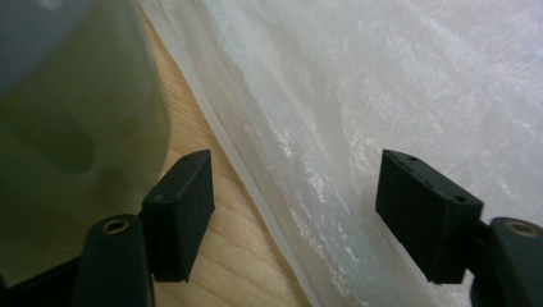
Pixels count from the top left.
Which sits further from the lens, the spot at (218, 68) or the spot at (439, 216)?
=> the spot at (218, 68)
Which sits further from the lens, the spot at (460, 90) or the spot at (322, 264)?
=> the spot at (460, 90)
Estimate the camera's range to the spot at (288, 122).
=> 13.7 cm
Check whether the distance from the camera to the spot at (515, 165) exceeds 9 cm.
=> yes
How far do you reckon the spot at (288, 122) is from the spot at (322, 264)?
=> 6.7 cm
